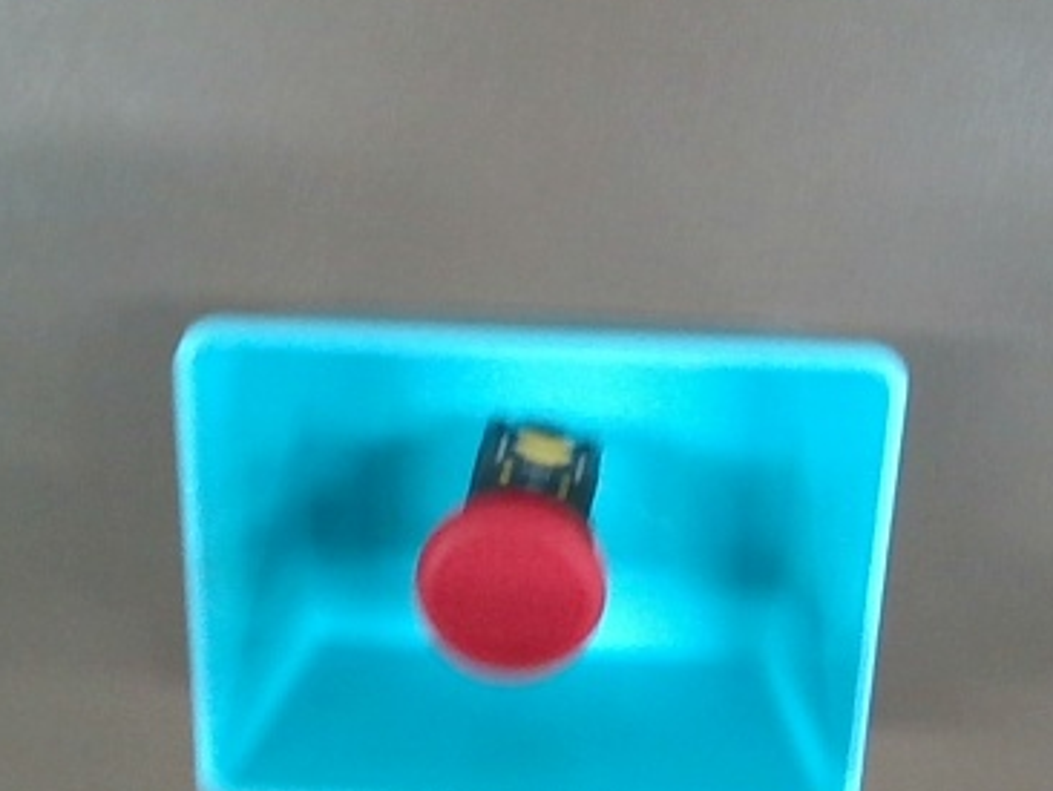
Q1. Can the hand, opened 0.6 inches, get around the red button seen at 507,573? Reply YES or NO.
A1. NO

